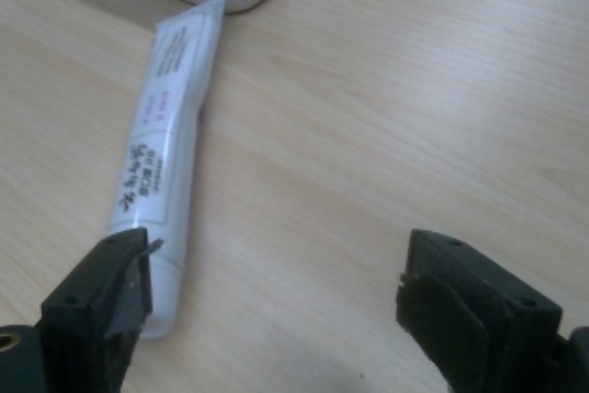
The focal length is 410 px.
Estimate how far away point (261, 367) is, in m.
0.145
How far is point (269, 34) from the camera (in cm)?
24.8
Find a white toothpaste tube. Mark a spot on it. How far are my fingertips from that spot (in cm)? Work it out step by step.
Where the fingertips would meet: pixel (271, 250), depth ≈ 11.2 cm
White toothpaste tube: pixel (151, 199), depth ≈ 14.8 cm
Forward = object depth - fingertip depth = 14.8 - 11.2 = 3.6 cm
Right of the fingertips ≈ -4.0 cm
Down from the fingertips ≈ -1.6 cm
Total distance = sqrt(forward^2 + right^2 + down^2) = sqrt(3.6^2 + (-4.0)^2 + (-1.6)^2) = 5.6 cm
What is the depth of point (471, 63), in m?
0.223
